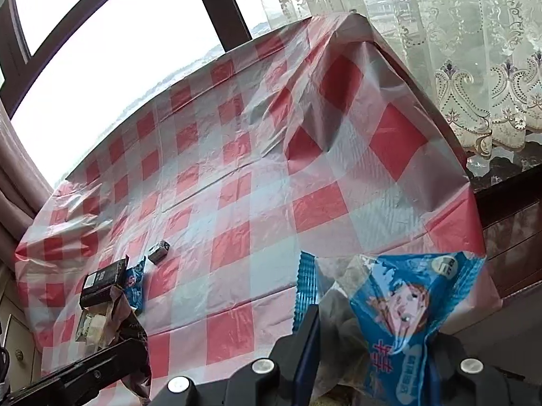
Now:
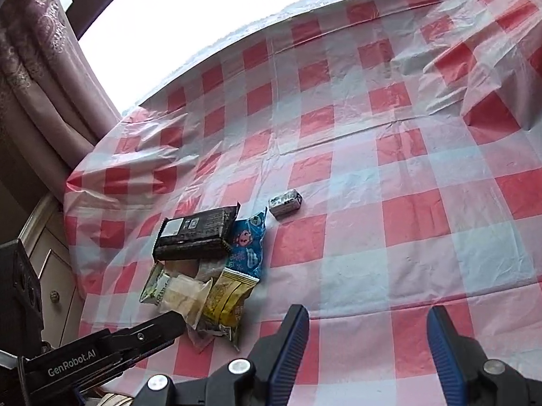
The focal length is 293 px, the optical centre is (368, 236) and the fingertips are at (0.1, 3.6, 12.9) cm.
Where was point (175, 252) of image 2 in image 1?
[92, 299]
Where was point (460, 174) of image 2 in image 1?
[268, 204]
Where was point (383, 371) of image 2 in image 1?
[200, 361]
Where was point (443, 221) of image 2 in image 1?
[247, 246]
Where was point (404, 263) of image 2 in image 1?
[218, 282]
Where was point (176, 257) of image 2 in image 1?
[93, 303]
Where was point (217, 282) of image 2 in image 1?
[115, 315]
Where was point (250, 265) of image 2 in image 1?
[135, 300]
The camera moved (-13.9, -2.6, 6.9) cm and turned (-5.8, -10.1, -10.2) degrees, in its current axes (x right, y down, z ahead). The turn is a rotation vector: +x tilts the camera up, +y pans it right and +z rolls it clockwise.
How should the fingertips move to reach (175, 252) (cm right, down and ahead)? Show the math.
Same point in image 1: (92, 299)
Lens distortion: too large to triangulate
Depth by eye ≈ 27.5 cm
Right of the camera ≈ -21.6 cm
Down from the camera ≈ 1.7 cm
Offset = (right, down, depth) − fingertips = (-21.6, 1.7, 27.5) − (0.1, 3.6, 12.9) = (-21.7, -1.9, 14.6) cm
If I closed now, would that point be between the fingertips? no
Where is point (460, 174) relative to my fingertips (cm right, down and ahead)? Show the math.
Same point in image 1: (268, 204)
Lens distortion: too large to triangulate
Depth by eye ≈ 27.3 cm
Right of the camera ≈ 9.1 cm
Down from the camera ≈ -6.1 cm
Offset = (right, down, depth) − fingertips = (9.1, -6.1, 27.3) − (0.1, 3.6, 12.9) = (9.0, -9.7, 14.4) cm
If I closed now, would that point be between the fingertips? no
